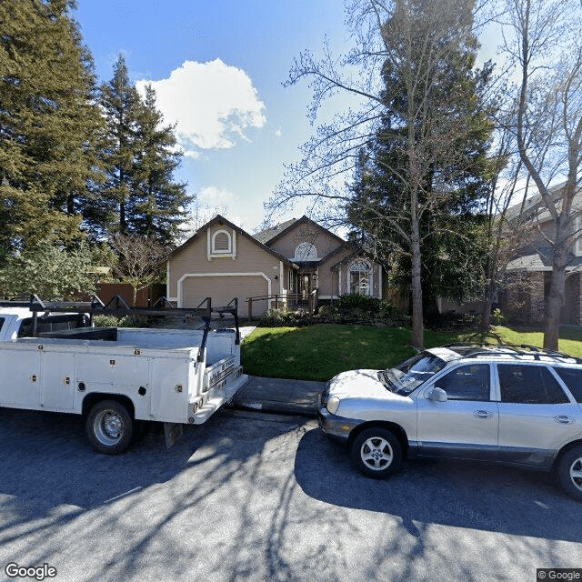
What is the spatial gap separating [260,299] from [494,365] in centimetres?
1336

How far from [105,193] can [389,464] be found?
29.5m

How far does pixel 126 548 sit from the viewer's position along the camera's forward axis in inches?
106

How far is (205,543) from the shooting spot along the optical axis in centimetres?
280

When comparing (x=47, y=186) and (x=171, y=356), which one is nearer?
(x=171, y=356)

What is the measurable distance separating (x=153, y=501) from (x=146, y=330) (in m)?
3.33

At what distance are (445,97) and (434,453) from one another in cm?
1276

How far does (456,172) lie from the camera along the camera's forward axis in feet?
34.9

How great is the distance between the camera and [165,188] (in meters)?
29.9

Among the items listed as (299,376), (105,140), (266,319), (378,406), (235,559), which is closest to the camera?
(235,559)

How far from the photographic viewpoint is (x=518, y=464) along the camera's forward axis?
3.82 m

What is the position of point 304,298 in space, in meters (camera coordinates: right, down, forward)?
(0.87, 0.51, 20.69)

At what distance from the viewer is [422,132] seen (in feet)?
34.2

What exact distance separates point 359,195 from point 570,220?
6.45 meters

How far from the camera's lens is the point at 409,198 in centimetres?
1329

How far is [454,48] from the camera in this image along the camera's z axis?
1123 cm

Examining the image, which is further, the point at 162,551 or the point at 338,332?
the point at 338,332

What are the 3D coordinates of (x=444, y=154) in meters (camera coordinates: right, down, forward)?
(4.74, -4.23, 9.71)

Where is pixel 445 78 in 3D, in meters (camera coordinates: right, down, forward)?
(6.11, -8.41, 12.44)

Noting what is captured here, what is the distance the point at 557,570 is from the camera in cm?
268

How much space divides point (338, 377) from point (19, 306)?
563 centimetres

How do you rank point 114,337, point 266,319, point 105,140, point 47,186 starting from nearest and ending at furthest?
1. point 114,337
2. point 266,319
3. point 47,186
4. point 105,140

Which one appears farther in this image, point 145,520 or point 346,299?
point 346,299
